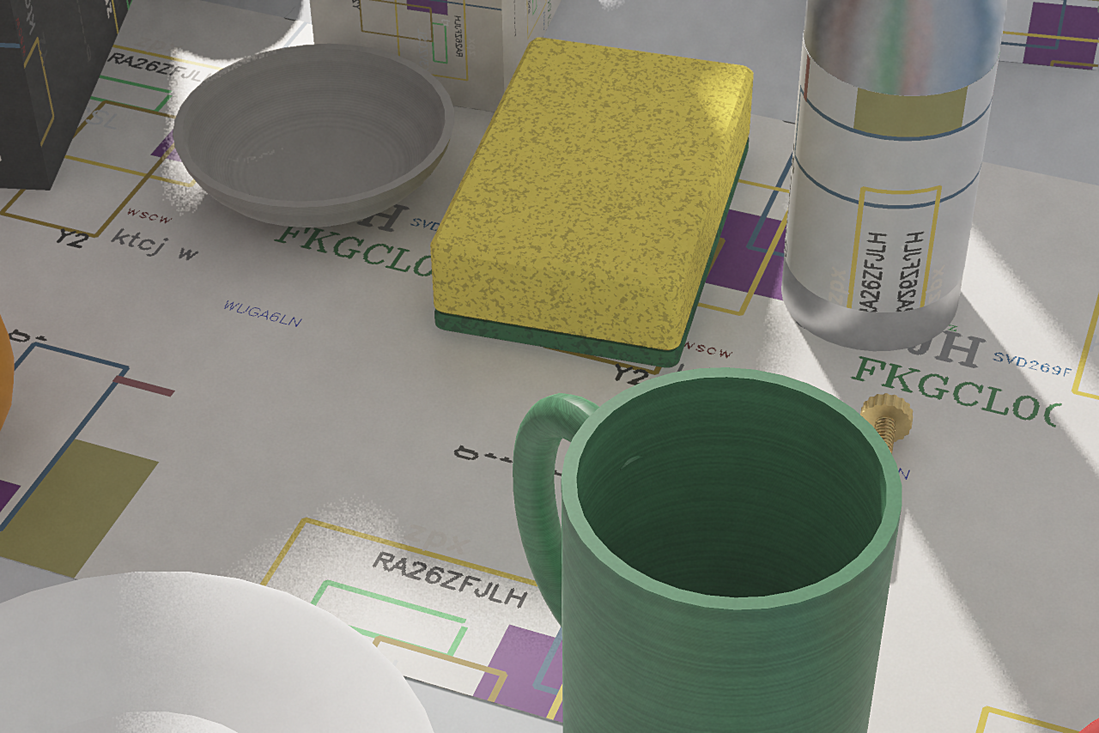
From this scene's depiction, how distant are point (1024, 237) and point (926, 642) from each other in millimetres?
172

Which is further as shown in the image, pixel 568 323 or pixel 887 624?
pixel 568 323

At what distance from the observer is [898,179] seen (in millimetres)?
562

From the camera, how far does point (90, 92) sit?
2.304 feet

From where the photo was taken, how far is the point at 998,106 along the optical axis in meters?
0.696

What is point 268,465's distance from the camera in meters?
0.571

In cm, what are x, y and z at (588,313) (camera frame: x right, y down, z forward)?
(1.1, -1.5, 59.2)

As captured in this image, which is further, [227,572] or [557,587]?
[227,572]

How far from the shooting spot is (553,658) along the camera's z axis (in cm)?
51.9

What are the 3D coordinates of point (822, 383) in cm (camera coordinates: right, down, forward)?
(7.9, 0.5, 59.4)

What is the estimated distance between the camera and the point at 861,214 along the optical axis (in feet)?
1.879

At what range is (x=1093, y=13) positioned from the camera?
27.42 inches

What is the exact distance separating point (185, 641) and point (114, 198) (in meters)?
0.201

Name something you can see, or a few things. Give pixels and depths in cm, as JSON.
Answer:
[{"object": "mug", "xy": [711, 526], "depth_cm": 46.3}, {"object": "bowl", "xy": [314, 133], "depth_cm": 68.0}]

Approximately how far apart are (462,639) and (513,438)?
7.4 centimetres

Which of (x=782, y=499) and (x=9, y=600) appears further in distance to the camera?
(x=9, y=600)

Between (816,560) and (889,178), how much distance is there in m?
0.146

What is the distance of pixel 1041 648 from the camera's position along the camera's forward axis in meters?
0.521
